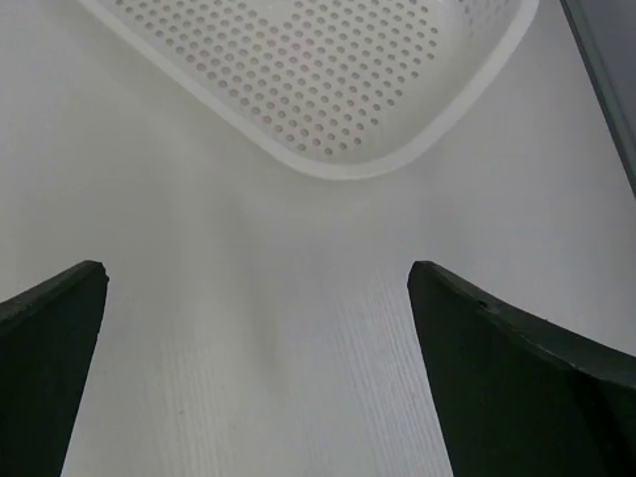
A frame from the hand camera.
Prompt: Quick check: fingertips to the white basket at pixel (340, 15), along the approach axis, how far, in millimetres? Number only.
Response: 315

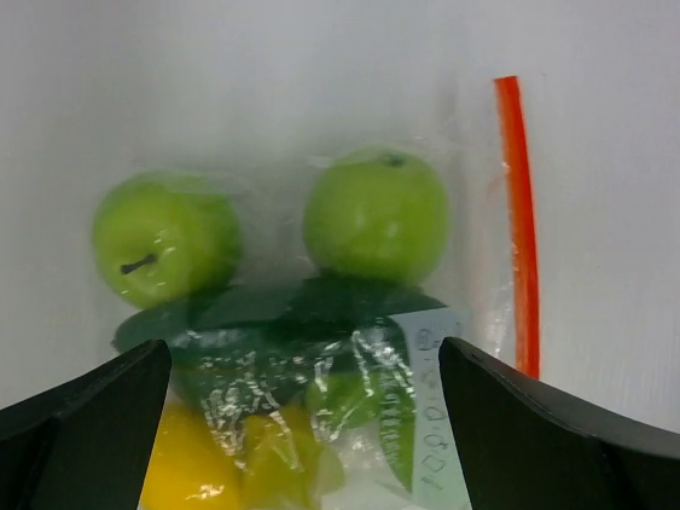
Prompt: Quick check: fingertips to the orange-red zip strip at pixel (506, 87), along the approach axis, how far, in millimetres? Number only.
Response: 207

